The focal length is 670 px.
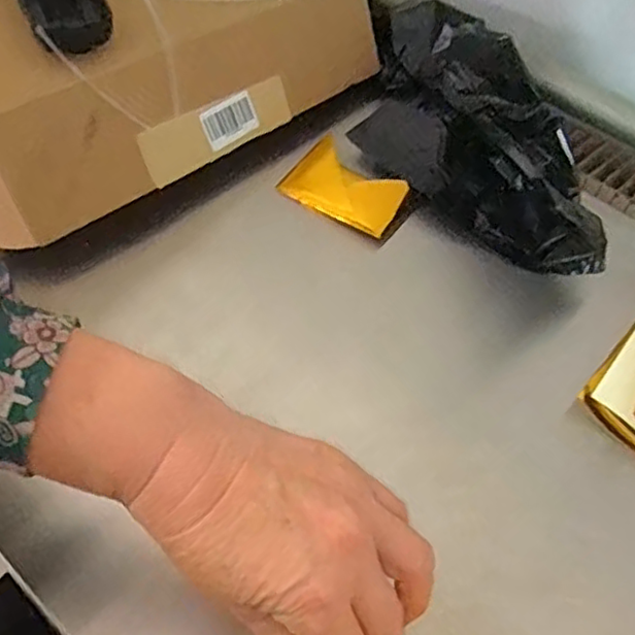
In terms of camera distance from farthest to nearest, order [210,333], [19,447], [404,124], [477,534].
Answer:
[404,124] > [210,333] > [477,534] > [19,447]

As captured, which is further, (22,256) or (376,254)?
(376,254)

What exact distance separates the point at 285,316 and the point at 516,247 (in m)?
0.187

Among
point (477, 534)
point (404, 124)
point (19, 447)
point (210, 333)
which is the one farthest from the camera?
point (404, 124)

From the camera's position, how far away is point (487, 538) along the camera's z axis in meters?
0.365

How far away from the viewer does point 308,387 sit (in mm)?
416

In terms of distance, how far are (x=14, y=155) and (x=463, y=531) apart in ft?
1.120

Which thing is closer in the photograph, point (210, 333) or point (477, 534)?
point (477, 534)

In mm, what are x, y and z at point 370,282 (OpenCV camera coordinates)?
(38, -25, 480)

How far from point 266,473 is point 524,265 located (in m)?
0.308

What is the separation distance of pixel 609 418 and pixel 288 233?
0.816ft

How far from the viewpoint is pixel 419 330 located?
453 millimetres

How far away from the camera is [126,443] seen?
24.9 centimetres

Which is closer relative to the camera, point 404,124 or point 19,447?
point 19,447

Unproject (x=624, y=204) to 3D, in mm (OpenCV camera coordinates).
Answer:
(261, -96, 575)

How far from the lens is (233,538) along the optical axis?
0.832 feet

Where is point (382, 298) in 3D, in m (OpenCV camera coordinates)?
(0.046, -0.013, 0.471)

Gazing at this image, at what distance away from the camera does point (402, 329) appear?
45.3 centimetres

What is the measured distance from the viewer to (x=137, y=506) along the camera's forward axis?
25.5cm

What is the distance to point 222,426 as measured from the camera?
270 mm

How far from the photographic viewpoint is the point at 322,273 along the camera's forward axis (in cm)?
47.7

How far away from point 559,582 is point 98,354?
0.262 m
